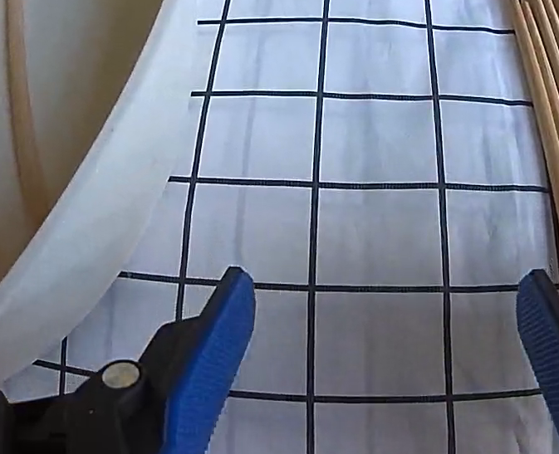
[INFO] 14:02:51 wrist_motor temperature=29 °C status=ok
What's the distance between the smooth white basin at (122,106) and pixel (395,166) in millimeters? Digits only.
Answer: 111
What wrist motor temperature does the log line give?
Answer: 29 °C
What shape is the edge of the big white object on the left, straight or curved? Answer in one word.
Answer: Curved
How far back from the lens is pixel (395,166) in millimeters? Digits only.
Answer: 189
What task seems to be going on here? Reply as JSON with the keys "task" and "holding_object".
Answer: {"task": "moving an open gripper over a tabletop, exact goal unclear", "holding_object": false}
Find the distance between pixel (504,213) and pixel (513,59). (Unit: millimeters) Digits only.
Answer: 74
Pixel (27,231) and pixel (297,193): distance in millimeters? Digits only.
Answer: 103
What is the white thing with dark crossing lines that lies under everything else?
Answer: A checked cloth
